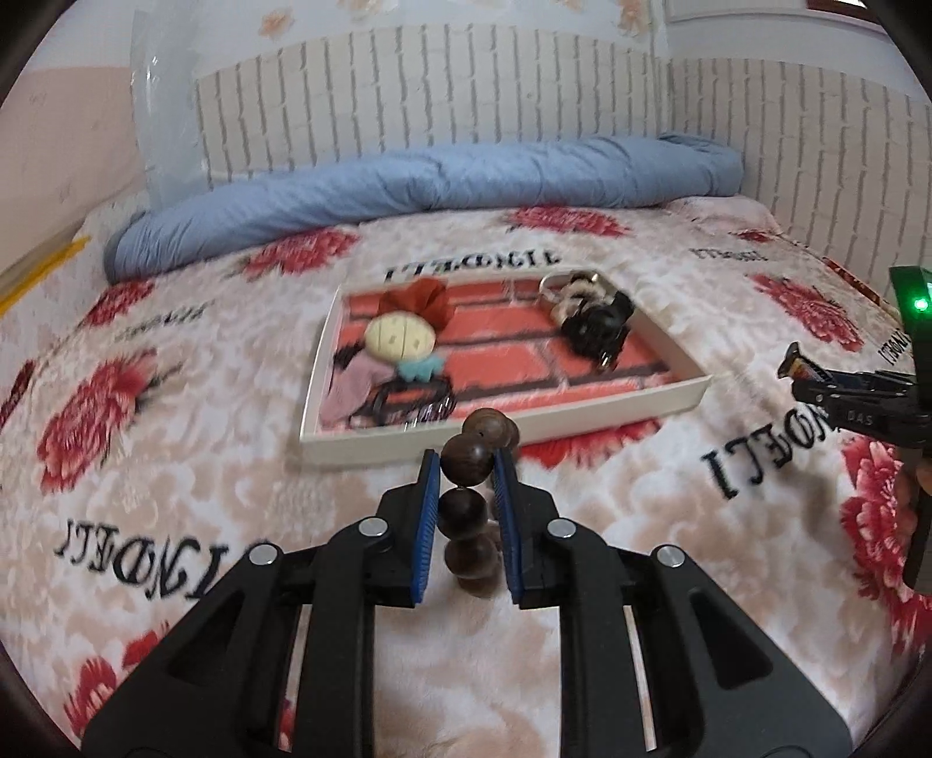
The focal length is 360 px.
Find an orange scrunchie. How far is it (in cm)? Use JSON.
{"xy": [425, 298], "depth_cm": 33.6}
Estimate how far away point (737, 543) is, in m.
0.166
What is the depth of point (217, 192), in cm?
73.2
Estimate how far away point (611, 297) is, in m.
0.410
